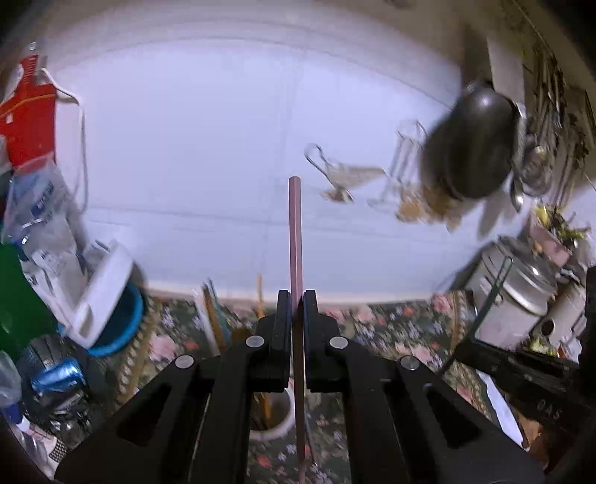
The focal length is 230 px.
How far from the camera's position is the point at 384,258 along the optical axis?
432mm

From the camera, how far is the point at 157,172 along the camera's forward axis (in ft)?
0.91

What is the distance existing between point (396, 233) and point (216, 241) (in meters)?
0.32

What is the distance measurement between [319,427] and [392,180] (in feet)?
1.34

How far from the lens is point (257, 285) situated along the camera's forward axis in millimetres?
418

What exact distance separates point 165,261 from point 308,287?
0.28 meters

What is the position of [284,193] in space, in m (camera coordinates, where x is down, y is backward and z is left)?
(-0.068, -0.331, 0.021)

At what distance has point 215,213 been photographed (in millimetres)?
331

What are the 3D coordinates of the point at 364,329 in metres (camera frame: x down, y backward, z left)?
(0.193, -0.453, -0.143)

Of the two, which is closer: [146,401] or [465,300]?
[146,401]

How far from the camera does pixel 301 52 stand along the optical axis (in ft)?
0.73

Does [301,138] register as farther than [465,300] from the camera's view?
No

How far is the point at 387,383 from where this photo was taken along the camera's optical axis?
61mm

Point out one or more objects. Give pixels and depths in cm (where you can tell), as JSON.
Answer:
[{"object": "metal canister", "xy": [522, 294]}, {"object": "blue bowl", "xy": [127, 320]}, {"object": "single white utensil holder", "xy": [278, 424]}, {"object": "red bag", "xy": [32, 123]}, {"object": "dark hanging pan", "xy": [473, 145], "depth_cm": 24.3}]

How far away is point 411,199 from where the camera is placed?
0.37 m

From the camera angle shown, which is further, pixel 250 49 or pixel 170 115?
pixel 170 115

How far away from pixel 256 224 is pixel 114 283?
0.762 feet

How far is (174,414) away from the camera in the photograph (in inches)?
1.65
